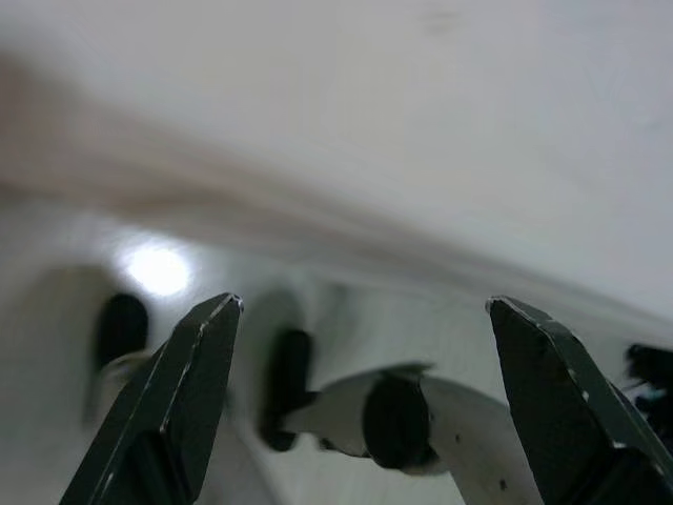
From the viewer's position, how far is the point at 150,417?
0.068m

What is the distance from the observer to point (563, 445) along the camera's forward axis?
77mm

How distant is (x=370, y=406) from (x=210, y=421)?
353mm

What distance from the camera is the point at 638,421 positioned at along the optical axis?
0.226 feet

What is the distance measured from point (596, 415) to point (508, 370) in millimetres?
34

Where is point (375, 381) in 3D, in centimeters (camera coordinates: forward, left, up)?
(43.3, -3.9, -13.4)

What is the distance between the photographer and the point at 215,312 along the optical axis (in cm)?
9.6

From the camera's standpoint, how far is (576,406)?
0.073 m

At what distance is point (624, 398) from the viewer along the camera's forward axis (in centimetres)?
7.4

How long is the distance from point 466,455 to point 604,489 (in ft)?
0.926

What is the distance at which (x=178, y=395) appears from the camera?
2.87 inches

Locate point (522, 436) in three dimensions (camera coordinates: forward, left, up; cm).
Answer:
(9.5, -4.2, -4.2)

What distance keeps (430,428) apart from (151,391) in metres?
0.346

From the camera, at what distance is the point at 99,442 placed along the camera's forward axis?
2.58 inches

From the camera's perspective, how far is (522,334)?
95 mm

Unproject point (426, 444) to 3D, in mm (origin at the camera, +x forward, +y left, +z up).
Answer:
(372, -79, -172)
